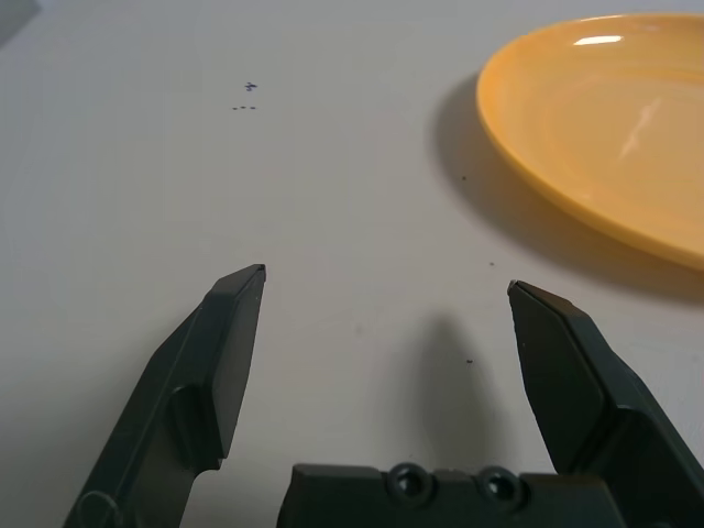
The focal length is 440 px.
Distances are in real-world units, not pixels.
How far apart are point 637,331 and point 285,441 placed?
0.118 m

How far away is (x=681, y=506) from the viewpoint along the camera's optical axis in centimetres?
6.7

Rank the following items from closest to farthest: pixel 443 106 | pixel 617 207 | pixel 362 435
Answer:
pixel 362 435 → pixel 617 207 → pixel 443 106

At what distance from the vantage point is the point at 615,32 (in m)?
0.224

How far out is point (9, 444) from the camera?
0.140 metres

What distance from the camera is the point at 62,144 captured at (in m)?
0.227

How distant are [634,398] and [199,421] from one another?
0.080 metres

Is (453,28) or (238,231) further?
(453,28)

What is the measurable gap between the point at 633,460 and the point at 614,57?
0.745ft

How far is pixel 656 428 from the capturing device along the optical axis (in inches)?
2.85

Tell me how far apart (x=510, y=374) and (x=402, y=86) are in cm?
16.8

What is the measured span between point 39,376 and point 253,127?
146mm

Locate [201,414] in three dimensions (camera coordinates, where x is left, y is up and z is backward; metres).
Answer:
(0.028, -0.028, -0.081)

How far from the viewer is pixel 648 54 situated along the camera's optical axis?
0.742ft

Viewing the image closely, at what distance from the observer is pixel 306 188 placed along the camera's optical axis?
0.200 meters

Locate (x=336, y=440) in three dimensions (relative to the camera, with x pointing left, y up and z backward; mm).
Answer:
(5, -52, -129)

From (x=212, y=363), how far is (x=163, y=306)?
99 millimetres

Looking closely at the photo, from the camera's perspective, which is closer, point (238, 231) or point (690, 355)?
point (690, 355)

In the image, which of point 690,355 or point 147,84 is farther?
point 147,84

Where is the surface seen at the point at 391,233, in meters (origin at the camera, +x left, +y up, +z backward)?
(-0.016, 0.013, -0.177)

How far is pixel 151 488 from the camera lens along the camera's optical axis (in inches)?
2.65

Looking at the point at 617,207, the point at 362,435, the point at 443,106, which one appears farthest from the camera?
the point at 443,106

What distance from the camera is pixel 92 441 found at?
5.41 inches
